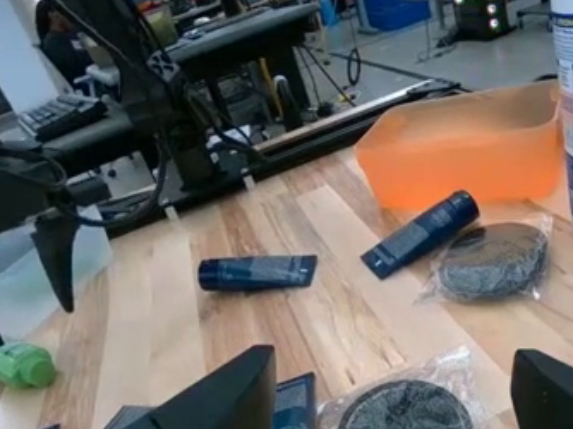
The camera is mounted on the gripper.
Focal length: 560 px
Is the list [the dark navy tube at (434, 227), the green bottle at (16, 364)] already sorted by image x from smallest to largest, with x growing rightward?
No
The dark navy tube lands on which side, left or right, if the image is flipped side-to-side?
Left
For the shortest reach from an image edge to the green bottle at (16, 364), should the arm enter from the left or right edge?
Left
